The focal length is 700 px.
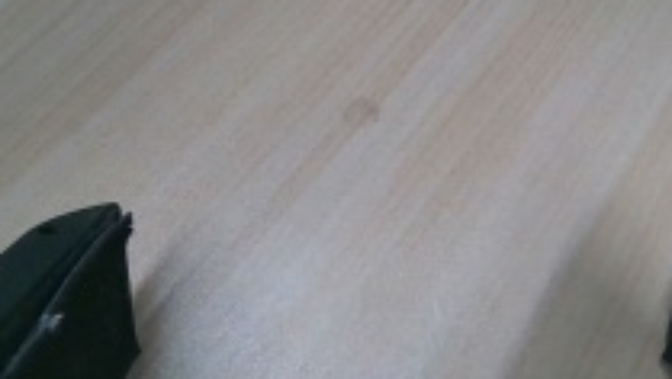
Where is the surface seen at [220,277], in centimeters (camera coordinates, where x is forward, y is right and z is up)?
(10.7, -1.8, -1.4)

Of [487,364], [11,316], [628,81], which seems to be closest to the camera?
[11,316]

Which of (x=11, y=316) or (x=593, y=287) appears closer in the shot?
(x=11, y=316)

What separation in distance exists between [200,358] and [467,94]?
2.51 inches

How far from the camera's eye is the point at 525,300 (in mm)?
105

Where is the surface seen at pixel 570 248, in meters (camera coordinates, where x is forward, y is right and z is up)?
(0.109, 0.037, -0.009)

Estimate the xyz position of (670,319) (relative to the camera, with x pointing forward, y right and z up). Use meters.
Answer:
(0.097, 0.047, -0.018)

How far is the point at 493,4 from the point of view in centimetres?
13.4

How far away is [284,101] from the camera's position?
123 millimetres

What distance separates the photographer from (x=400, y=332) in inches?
4.02

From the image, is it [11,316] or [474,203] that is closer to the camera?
[11,316]

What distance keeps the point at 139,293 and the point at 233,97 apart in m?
0.038

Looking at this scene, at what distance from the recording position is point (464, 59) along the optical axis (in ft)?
0.419

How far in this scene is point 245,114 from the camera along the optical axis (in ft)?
0.398

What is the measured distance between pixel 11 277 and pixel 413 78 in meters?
0.078

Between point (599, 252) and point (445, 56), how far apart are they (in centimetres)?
4.5

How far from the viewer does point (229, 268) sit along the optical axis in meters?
0.107

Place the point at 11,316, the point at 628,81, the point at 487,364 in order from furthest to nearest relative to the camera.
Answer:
the point at 628,81, the point at 487,364, the point at 11,316

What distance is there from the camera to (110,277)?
0.083 m

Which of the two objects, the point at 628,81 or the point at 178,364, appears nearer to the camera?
the point at 178,364

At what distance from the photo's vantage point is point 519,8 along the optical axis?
134mm

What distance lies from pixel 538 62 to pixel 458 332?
0.178 feet

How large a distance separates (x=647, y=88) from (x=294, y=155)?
64mm
